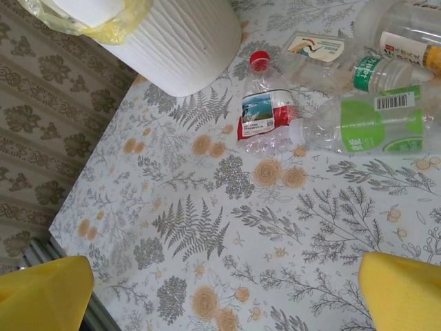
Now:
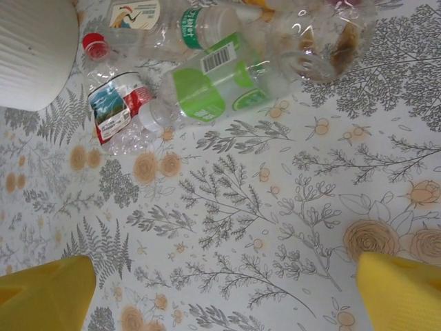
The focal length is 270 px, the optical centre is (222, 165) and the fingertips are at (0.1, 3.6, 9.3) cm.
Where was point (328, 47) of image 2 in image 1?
out of view
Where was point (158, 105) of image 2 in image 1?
[311, 124]
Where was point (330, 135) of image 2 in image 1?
out of view
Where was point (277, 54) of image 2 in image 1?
out of view
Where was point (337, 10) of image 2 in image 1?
out of view
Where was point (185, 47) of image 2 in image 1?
[350, 85]
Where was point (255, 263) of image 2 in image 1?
[359, 292]
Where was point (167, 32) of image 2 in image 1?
[336, 69]
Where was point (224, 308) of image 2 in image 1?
[310, 323]
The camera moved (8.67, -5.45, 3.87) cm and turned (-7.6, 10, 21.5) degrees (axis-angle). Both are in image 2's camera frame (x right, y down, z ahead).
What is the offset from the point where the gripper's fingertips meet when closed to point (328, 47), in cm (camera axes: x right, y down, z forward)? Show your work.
Same point in image 1: out of view, so can't triangulate
Estimated depth ≈ 24.4 cm
Right of the camera ≈ 9.7 cm
Down from the camera ≈ -10.8 cm
From the fingertips = (right, down, depth) − fingertips = (9.7, -10.8, 24.4) − (0.1, 3.6, 9.3) = (9.6, -14.4, 15.1) cm
Between the fingers? no
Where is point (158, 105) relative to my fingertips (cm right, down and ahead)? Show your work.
Same point in image 1: (311, 124)
Lens distortion: small
Corrected for the turn = (311, 124) rotated by (7.6, -10, -21.5) degrees = (237, 68)
Shift in x = 237 − 158 = 79 px
Pixels from centre = 237 − 222 = 15 px
Depth = (focal length × move right − pixels from centre × move ahead) ÷ shift = (270 × 8.67 − 15 × 3.87) ÷ 79 = (2340.9 − 58.05) ÷ 79 = 2282.85 ÷ 79 = 28.9 cm
Right of the camera = (x − centre x) × depth ÷ focal length = (158 − 222) × 28.9 ÷ 270 = -6.9 cm
Down from the camera = (y − centre y) × depth ÷ focal length = (105 − 165) × 28.9 ÷ 270 = -6.4 cm
From the fingertips = (right, down, depth) − fingertips = (-6.9, -6.4, 28.9) − (0.1, 3.6, 9.3) = (-7.0, -10.0, 19.6) cm
Between the fingers? no
